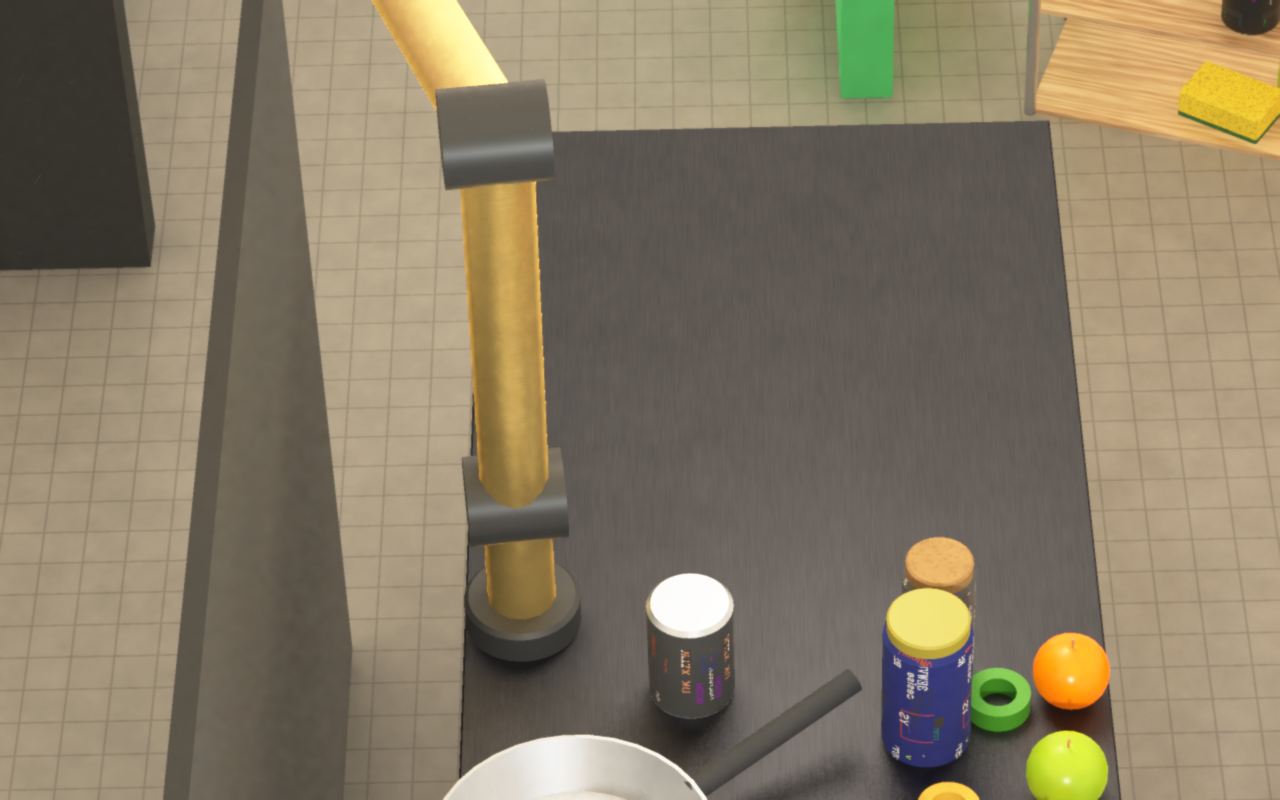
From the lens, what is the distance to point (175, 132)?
5510 mm

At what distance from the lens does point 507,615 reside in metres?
3.815

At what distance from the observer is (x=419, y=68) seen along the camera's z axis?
3493mm

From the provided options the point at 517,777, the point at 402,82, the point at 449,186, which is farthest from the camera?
the point at 402,82

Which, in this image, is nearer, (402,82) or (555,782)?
(555,782)

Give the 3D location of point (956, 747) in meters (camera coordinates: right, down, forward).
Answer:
(0.267, 0.294, 3.715)

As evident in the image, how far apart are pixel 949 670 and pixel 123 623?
151.8 cm

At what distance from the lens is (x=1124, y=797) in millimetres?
4686

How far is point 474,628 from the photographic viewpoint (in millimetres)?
3822

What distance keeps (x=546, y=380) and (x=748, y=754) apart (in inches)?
21.33

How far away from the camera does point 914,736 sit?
3695mm

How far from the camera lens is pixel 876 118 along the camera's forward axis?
5.492 meters

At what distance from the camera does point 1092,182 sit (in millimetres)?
5395

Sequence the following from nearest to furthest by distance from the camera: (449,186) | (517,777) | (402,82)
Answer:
(449,186) < (517,777) < (402,82)

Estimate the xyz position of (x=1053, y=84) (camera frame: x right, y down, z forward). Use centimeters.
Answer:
(51.9, -39.6, 551.9)

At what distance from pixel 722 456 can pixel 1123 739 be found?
0.923m

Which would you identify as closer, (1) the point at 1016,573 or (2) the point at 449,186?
(2) the point at 449,186

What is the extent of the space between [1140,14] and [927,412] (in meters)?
1.453

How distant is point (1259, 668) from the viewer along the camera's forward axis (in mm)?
4813

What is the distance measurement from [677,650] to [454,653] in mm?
1178

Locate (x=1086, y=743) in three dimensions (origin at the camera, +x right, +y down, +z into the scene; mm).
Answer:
(372, 286, 3662)

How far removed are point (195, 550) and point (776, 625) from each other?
57.0 cm
